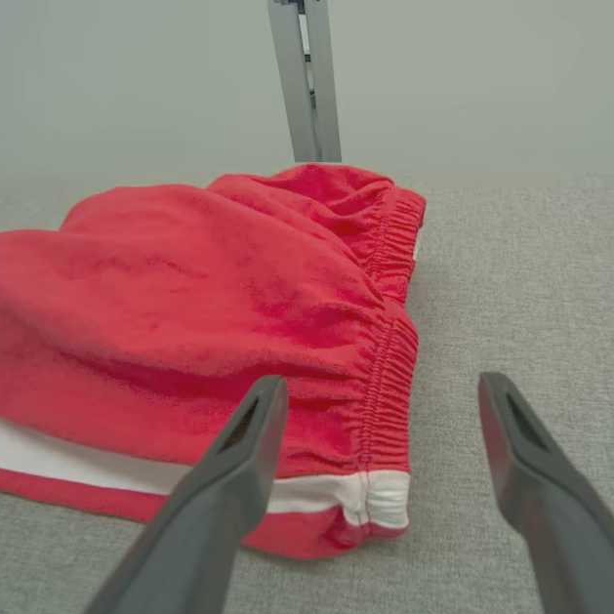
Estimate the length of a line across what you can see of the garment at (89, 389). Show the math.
Real size: about 14.3 cm
Edge pixels: (83, 508), (100, 194)
Size in pixels = sqrt((100 - 83)^2 + (508 - 194)^2) = 314 px
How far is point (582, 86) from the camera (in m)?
0.631
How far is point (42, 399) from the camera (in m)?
0.187
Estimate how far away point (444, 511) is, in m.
0.179
